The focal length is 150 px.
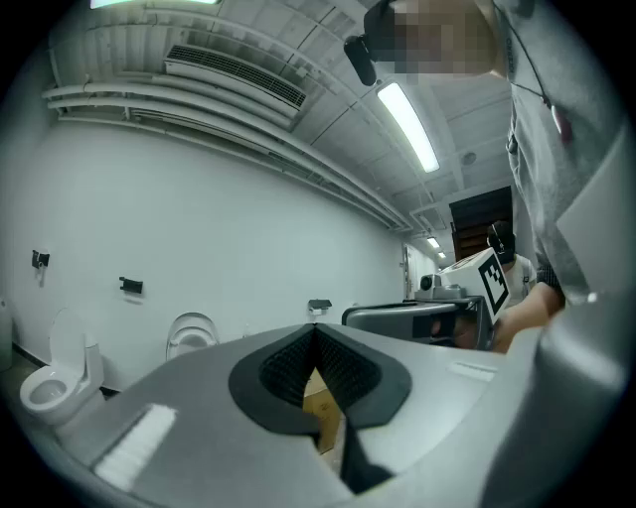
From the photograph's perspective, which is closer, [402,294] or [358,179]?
[358,179]

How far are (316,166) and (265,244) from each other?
1038 millimetres

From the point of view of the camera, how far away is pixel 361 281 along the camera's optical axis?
2.270m

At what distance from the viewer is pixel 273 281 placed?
4.683 ft

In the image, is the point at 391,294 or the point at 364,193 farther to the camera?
the point at 391,294

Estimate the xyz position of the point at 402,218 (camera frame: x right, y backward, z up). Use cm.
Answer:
(168.8, -265.7, 65.5)

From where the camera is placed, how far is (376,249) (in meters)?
2.719

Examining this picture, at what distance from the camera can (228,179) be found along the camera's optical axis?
1286 mm

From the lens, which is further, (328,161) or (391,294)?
(391,294)

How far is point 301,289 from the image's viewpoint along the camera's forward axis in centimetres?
160.2

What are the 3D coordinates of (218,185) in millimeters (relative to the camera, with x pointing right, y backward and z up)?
(-933, -1218, 644)

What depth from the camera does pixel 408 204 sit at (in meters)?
2.741

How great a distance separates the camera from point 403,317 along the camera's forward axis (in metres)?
0.105

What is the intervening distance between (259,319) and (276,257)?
24.66 inches

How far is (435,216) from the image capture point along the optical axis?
2.873 m

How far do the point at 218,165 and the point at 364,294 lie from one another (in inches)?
100.27

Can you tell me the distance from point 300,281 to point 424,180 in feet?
8.224

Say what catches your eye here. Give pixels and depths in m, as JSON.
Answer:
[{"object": "toilet", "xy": [192, 335], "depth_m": 0.747}]
